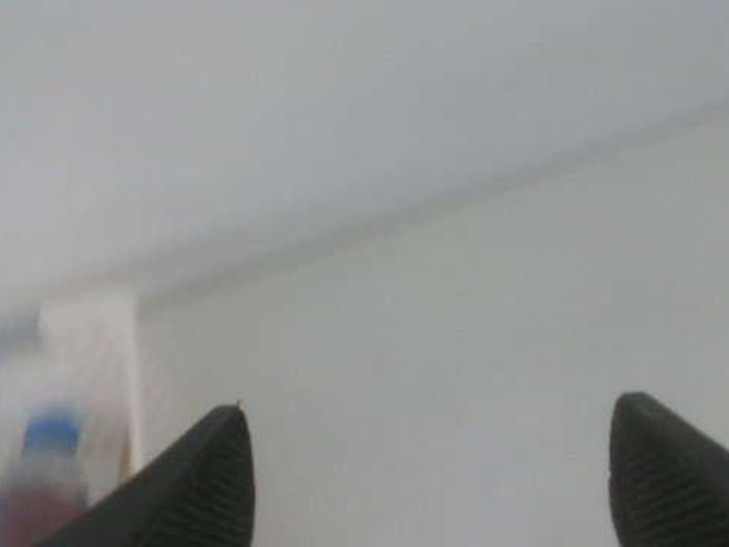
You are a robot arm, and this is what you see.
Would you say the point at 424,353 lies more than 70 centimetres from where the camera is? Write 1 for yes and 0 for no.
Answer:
0
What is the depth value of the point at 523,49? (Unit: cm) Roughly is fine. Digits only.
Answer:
47
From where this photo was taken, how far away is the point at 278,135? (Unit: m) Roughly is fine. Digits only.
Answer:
0.47
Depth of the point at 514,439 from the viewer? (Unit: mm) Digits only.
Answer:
456
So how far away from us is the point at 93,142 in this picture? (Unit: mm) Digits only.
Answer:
437
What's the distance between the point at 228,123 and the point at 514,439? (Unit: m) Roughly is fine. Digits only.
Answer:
0.28
